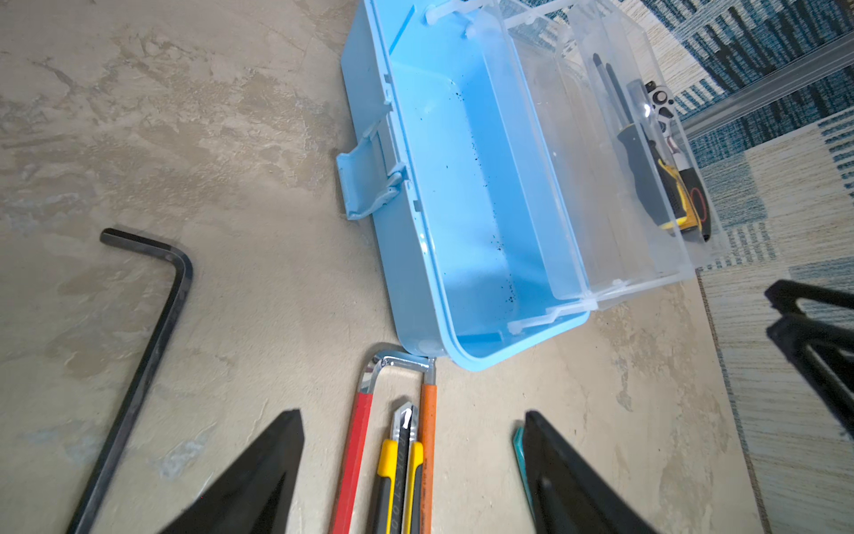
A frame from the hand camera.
1. Suppose the camera faces due south. Is the red hex key located at (356, 453) on the west or east side of the black hex key located at (146, 371)?
(A) east
(B) west
B
2. Which side of the black hex key located at (146, 371), right or left from the camera's view, can a gripper come in from sideways with no risk of bumping the red hex key located at (356, 453)?
(A) right
(B) left
B
